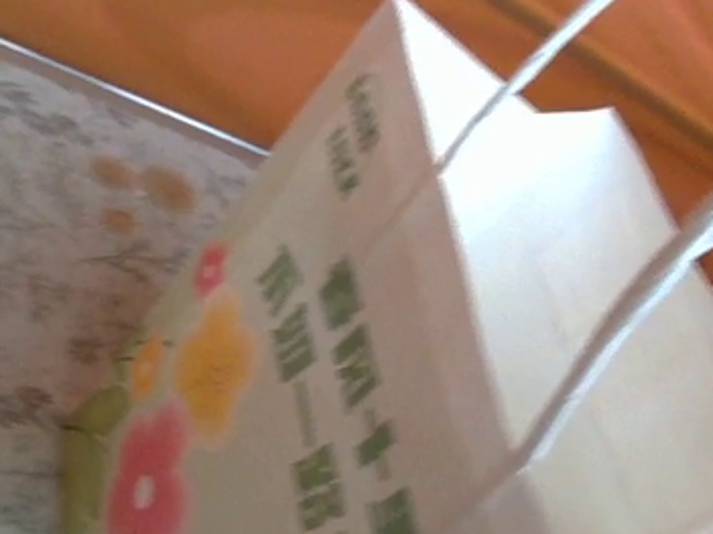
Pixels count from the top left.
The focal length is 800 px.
**Which object lies further away from the lens, the surface at [415, 465] or the surface at [516, 490]?**
the surface at [415, 465]

**The surface at [1, 55] and the surface at [415, 465]: distance?**
45.0 cm

**Estimate the true distance between the surface at [516, 490] and the surface at [147, 386].**
19.3 cm

**Who's farther from the camera here, the surface at [137, 283] or the surface at [147, 386]?**
the surface at [137, 283]

**I need the actual distance from the surface at [51, 189] to the surface at [492, 496], not the on-screen one.**
38.8 cm

**Is the surface at [1, 55] nearer the camera than the surface at [492, 496], or is it the reverse?**
the surface at [492, 496]

